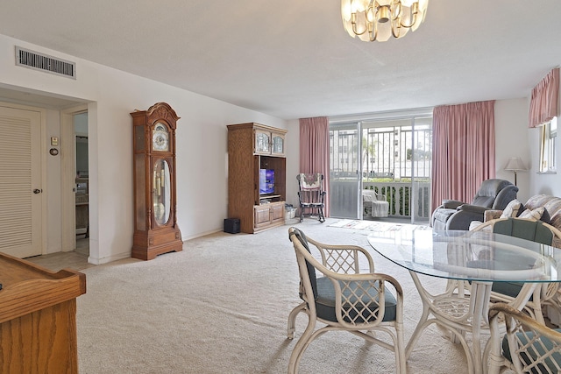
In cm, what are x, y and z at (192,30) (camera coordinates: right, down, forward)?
(-82, -145, 286)

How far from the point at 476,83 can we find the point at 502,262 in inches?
154

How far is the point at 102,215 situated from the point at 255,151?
2.70 metres

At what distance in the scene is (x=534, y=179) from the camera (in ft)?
16.7

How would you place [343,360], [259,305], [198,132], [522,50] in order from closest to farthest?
[343,360] → [259,305] → [522,50] → [198,132]

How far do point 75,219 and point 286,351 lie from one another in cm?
428

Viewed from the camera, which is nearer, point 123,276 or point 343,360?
point 343,360

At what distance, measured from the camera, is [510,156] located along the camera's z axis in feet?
18.3

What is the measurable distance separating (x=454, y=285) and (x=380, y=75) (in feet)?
9.90

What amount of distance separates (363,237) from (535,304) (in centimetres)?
346

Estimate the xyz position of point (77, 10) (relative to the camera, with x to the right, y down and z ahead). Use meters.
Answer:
(-1.65, -1.44, 2.52)

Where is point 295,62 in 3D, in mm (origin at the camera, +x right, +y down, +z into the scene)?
(183, -1483, 3678)

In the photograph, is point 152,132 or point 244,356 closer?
point 244,356

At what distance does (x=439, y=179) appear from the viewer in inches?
241

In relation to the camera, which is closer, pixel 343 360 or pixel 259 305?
pixel 343 360

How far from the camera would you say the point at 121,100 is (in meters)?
4.03

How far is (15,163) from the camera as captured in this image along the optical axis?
3947 mm

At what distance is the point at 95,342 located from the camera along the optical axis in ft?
6.62

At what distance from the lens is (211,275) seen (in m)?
3.33

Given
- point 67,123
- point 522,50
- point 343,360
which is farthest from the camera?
point 67,123

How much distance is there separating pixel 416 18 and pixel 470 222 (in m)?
3.20

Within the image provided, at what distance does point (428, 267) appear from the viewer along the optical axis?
1494mm

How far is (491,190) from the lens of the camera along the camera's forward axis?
4.86m
